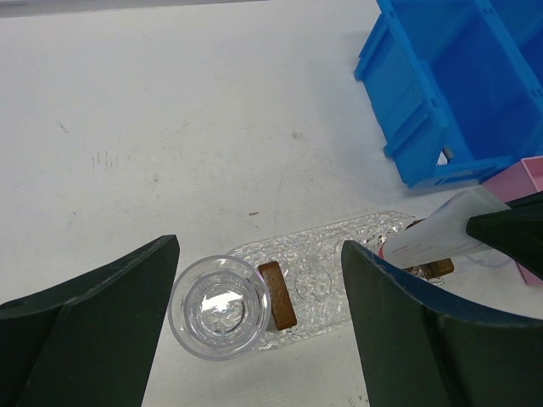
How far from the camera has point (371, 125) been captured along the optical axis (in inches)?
18.89

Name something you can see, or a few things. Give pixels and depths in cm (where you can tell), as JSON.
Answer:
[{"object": "clear cup", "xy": [219, 307]}, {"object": "silvery-white toothpaste tube", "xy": [434, 237], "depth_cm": 25.6}]

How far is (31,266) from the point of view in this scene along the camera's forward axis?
1.130 feet

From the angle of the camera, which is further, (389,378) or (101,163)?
(101,163)

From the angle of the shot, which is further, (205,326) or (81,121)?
(81,121)

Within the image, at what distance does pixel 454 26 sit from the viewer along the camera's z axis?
47.5 cm

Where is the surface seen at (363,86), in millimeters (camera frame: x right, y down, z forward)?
(142, -184, 504)

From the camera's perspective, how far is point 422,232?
26.7 cm

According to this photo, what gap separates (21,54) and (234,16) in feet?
0.98

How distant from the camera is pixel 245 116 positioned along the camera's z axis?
0.45m

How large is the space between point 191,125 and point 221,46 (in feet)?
0.48

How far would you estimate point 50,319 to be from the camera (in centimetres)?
6.6

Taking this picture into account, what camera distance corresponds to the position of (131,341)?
103mm

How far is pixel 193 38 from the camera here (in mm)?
485

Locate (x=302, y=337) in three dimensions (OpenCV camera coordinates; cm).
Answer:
(3.6, 14.1, 36.1)

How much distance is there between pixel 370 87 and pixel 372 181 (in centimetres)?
14.7

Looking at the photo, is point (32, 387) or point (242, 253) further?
point (242, 253)

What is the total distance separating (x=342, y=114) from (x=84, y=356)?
0.46m
